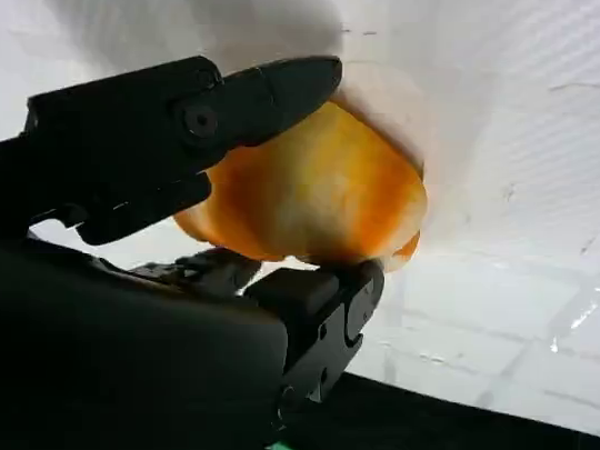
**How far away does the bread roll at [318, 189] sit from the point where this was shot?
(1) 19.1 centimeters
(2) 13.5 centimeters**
(2)

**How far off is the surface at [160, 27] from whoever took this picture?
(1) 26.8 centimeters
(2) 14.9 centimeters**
(2)

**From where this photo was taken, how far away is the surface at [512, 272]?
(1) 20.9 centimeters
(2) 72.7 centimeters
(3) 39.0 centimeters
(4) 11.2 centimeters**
(1)

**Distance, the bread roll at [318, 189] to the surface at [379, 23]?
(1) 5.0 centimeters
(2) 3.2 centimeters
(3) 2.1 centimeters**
(1)

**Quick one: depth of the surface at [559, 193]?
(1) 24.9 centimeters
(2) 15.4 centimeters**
(2)

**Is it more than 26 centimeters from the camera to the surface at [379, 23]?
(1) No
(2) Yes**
(1)

